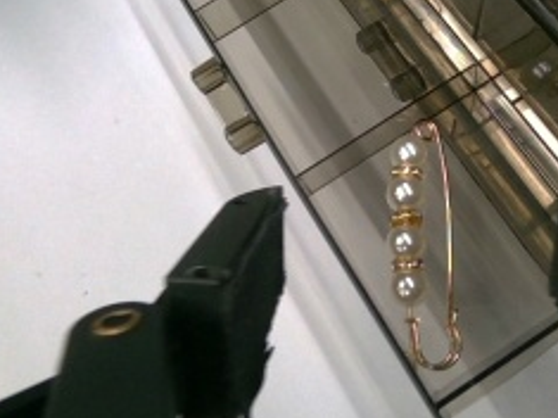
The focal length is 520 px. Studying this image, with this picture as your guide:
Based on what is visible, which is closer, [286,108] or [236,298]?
[236,298]

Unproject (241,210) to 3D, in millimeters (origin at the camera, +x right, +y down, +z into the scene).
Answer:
(-6, 0, 96)

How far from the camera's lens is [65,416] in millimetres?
59

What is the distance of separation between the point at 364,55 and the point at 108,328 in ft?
0.57

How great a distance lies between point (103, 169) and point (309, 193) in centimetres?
9.0

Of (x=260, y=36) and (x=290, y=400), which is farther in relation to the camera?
(x=260, y=36)

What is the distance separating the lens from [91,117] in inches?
9.47

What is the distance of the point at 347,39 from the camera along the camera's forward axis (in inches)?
8.58

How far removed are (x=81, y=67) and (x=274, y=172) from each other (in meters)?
0.11

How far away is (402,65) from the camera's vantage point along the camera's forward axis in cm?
19.9

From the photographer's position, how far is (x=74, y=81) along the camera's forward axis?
0.814 feet

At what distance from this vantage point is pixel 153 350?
0.07 meters

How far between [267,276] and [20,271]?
0.556 ft

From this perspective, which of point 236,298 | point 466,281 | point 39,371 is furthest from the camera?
point 39,371

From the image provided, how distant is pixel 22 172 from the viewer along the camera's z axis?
0.791 ft

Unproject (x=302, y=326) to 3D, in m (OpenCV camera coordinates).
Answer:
(0.010, 0.043, 0.192)

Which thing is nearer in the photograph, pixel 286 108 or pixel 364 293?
pixel 364 293

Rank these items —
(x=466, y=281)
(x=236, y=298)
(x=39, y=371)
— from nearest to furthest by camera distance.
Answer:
(x=236, y=298)
(x=466, y=281)
(x=39, y=371)

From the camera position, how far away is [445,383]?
17.5cm

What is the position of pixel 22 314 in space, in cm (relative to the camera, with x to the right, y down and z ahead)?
(-9.8, 4.1, 22.2)

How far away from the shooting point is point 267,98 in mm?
221

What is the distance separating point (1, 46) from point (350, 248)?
0.19 m

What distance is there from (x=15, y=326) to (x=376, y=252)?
0.14m
